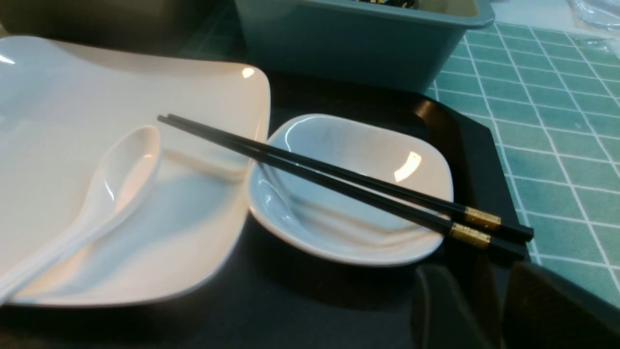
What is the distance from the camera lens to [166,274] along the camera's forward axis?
0.23 metres

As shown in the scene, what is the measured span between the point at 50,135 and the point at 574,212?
0.38 m

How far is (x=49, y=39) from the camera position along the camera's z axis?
14.28 inches

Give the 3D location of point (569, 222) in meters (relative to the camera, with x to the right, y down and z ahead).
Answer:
(0.181, 0.029, 0.320)

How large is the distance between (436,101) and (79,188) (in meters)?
0.29

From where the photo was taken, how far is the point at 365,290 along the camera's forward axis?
0.25 metres

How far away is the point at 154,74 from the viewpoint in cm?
36.4

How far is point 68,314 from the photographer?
0.22 meters

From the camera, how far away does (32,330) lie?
21.1 cm

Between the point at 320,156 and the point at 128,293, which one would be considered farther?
the point at 320,156

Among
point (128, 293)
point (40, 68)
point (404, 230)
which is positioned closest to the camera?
point (128, 293)

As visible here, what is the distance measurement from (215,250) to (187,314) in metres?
0.04

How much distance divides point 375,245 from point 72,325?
0.548ft

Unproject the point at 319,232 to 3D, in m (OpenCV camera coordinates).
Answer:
(0.000, 0.031, 0.273)

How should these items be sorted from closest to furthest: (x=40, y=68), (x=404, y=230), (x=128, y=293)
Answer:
(x=128, y=293) → (x=404, y=230) → (x=40, y=68)

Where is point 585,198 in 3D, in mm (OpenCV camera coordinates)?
(206, 13, 341)

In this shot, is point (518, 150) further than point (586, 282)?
Yes

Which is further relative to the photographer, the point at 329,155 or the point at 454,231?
the point at 329,155

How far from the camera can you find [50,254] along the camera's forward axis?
0.22m

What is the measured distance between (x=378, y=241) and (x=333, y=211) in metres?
0.04

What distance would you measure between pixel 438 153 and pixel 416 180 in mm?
24

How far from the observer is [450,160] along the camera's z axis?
0.33 meters

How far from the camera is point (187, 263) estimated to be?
0.763 ft
